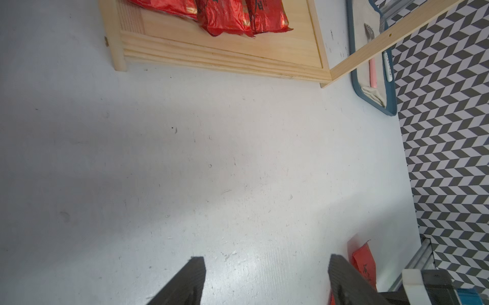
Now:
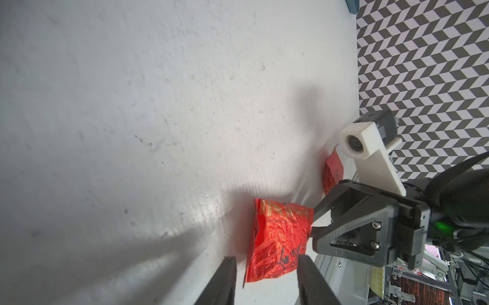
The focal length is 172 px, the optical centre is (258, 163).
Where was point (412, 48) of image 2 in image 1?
[474, 154]
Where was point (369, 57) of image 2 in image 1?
[423, 157]
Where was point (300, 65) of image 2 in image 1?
[323, 195]
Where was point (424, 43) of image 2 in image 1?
[487, 152]
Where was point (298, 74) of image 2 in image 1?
[320, 202]
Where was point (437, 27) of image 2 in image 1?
out of view
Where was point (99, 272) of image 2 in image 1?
out of view
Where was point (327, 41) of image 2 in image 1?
[357, 164]
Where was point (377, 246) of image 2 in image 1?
out of view
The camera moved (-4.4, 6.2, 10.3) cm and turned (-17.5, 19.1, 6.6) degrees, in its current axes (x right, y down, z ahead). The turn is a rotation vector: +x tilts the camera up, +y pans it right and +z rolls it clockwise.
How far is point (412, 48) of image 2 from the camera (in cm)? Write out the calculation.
Match in image 1: (474, 154)
Lens distortion: small, but non-square pixels can throw off triangulation
Depth ≈ 49.0 cm
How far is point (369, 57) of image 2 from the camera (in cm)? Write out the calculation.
Match in image 1: (423, 157)
Lens distortion: small, but non-square pixels can throw off triangulation
Depth ≈ 54.9 cm
